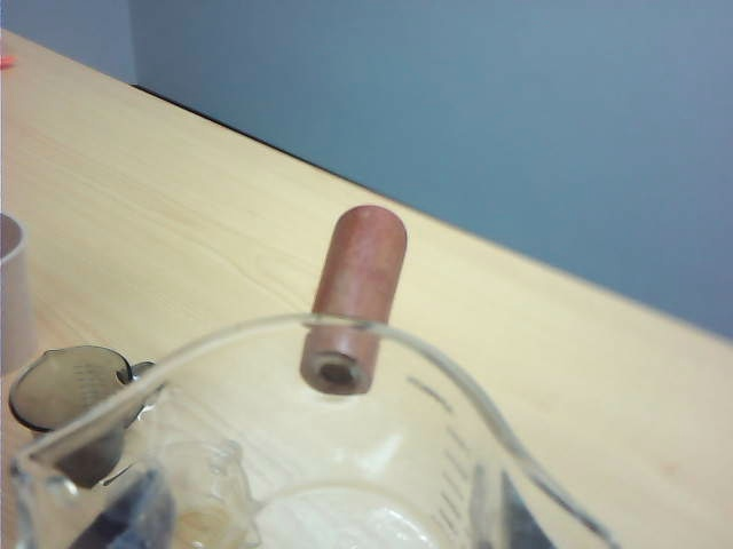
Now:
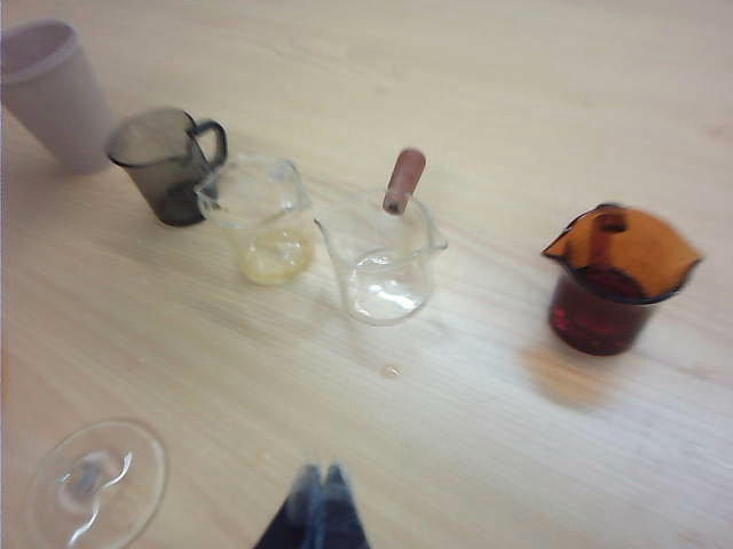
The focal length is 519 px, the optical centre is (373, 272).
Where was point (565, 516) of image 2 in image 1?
out of view
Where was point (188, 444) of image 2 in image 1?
out of view
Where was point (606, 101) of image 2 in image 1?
[563, 412]
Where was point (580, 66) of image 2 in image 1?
[537, 364]
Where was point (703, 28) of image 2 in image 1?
[648, 346]
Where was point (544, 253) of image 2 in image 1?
out of view
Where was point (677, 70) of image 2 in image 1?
[627, 390]
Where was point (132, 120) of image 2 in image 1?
[53, 356]
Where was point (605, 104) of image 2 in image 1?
[562, 416]
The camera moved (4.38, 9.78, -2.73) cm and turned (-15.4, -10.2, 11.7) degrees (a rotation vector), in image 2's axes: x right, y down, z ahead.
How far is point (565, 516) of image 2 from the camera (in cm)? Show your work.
Match in image 1: out of view, so can't triangulate
Depth ≈ 24.5 cm
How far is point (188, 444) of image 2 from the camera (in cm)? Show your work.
Match in image 1: out of view, so can't triangulate
Depth ≈ 28.4 cm
